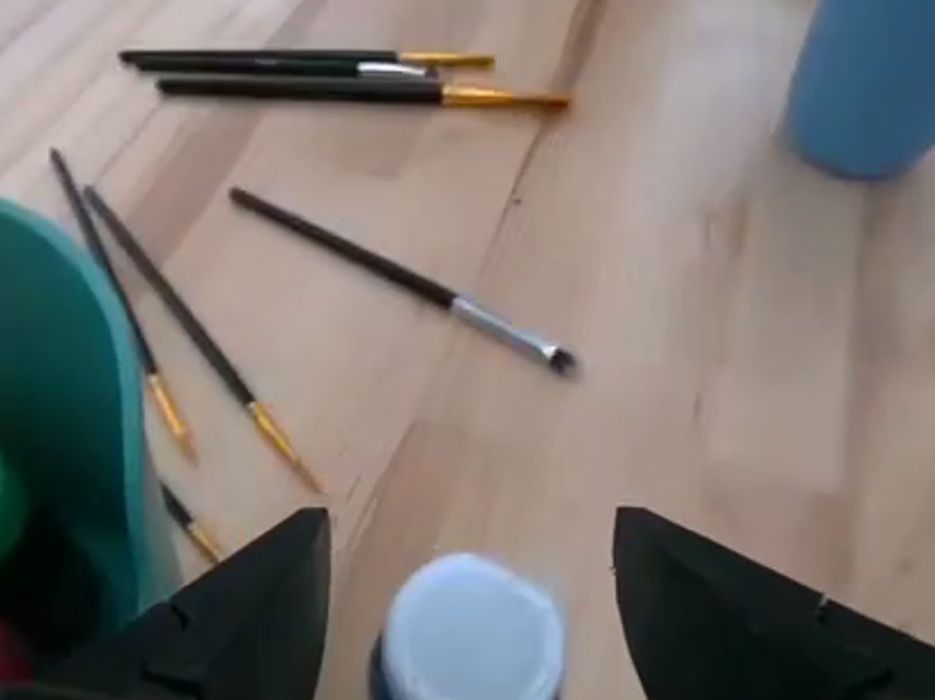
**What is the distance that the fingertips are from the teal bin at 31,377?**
0.104 metres.

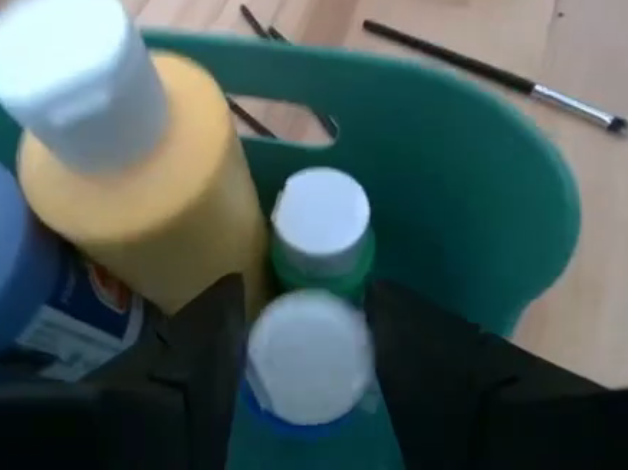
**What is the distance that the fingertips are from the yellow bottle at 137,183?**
0.047 metres.

